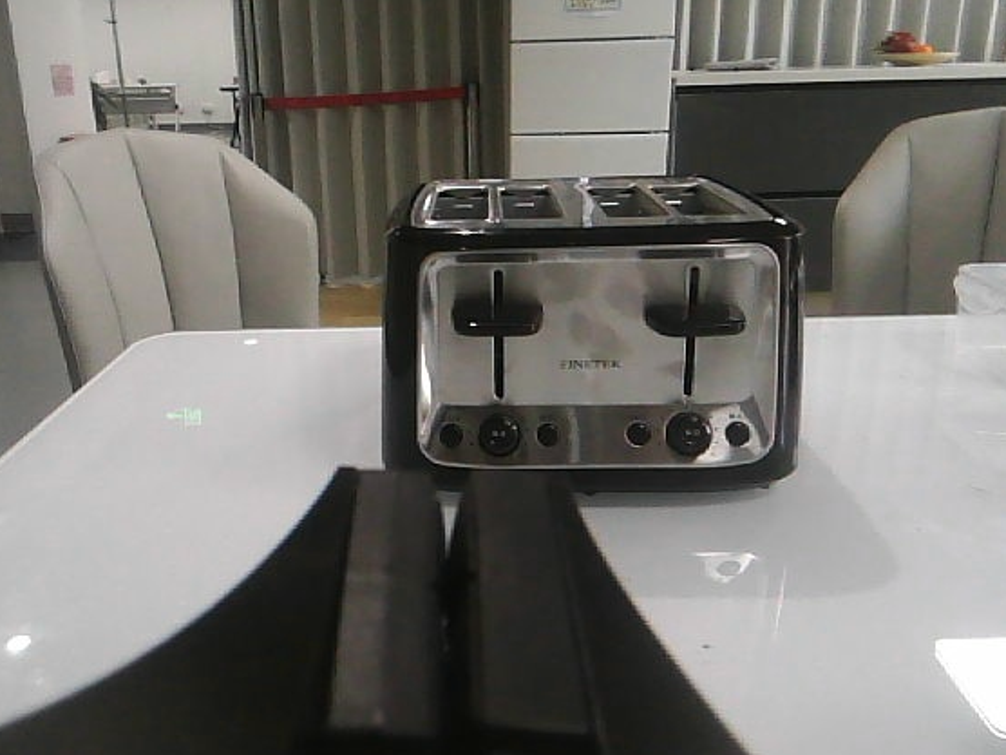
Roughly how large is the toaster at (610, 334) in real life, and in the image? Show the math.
True span ~ 25.0 cm
Edges: (384, 334), (800, 334)
Span in the image = 800 - 384 = 416 px
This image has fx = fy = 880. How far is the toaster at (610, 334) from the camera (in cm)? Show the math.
Distance from the camera = focal length * true span / span in the image = 880 * 25.0 / 416 = 52.9 cm
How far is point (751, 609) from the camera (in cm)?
45.3
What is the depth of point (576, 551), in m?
0.098
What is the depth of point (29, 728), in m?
0.064
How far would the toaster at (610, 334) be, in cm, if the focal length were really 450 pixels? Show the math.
Distance from the camera = focal length * true span / span in the image = 450 * 25.0 / 416 = 27.0 cm
